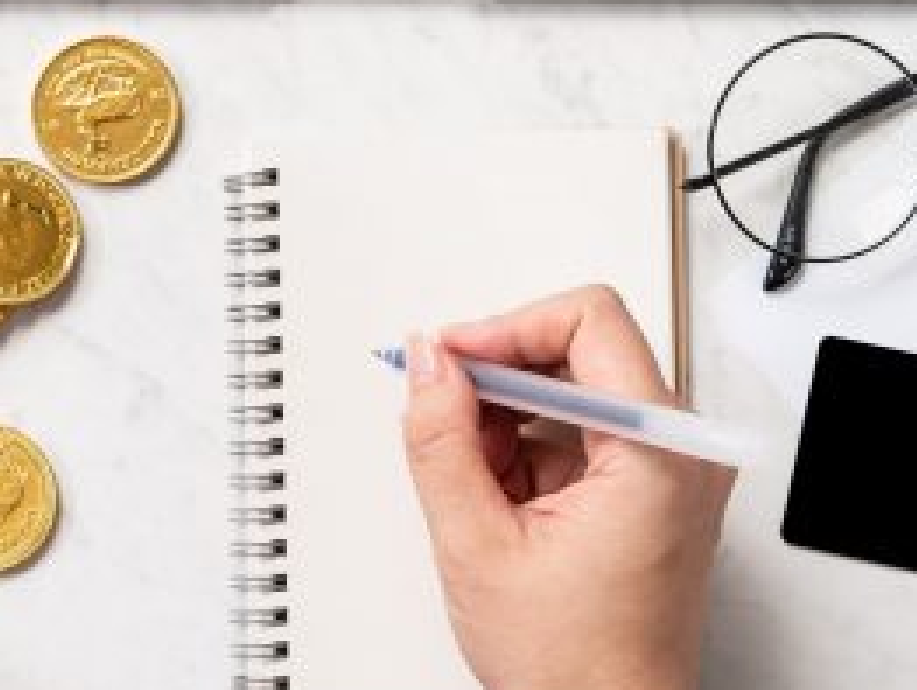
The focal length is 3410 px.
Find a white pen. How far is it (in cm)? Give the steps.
Pixel: (603, 411)
Edges: (376, 352), (757, 450)
Size in the image = sqrt((757 - 376)**2 + (450 - 352)**2) = 393 px
Actual size ~ 9.2 cm
Distance = focal length * actual size / size in the image = 3410 * 9.2 / 393 = 79.8 cm
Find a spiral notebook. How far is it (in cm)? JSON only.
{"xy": [341, 404], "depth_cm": 87.1}
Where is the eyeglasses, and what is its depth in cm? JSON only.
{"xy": [880, 124], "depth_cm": 88.5}
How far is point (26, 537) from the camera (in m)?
0.874
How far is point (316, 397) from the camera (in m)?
0.873
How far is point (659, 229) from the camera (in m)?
0.873
